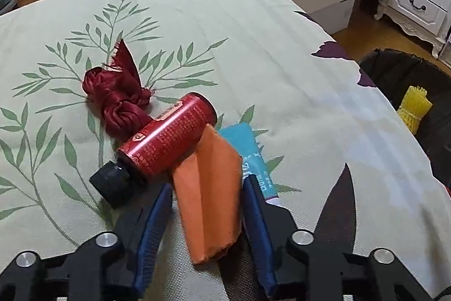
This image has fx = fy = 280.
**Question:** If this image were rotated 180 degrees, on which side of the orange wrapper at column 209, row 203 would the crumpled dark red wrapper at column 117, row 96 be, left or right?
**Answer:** right

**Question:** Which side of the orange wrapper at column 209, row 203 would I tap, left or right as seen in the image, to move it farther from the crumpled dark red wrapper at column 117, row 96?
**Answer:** left

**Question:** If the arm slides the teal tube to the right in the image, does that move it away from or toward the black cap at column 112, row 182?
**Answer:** away from

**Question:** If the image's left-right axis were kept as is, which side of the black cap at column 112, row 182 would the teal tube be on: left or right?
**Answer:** right

